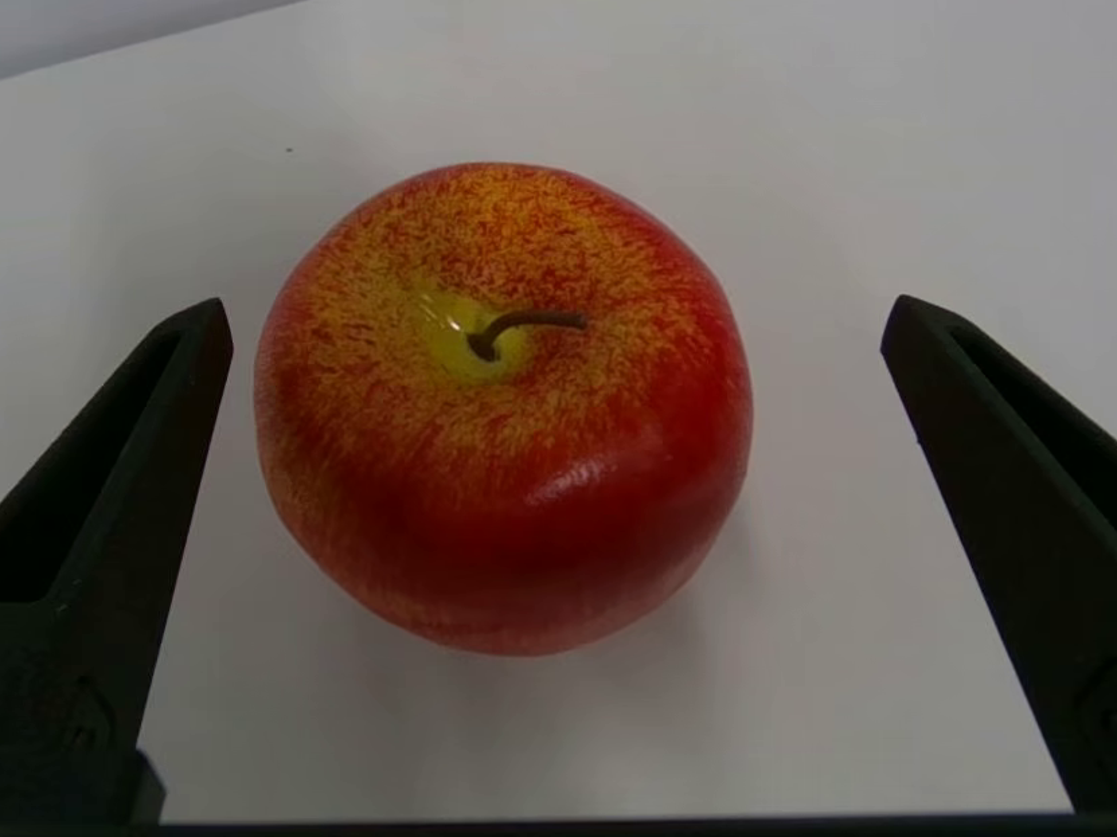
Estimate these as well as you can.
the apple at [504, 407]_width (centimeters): 8
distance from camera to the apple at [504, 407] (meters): 0.12
